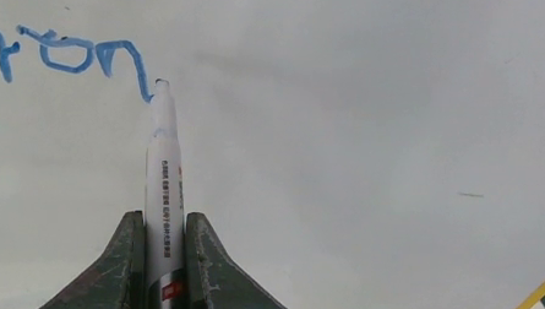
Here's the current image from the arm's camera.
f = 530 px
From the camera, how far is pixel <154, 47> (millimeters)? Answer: 186 mm
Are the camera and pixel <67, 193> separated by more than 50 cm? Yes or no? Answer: No
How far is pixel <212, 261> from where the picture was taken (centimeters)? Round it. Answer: 10 cm
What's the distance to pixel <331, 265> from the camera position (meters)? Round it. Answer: 0.29 m
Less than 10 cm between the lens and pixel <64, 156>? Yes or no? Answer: No
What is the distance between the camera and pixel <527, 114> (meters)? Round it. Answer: 0.22 m
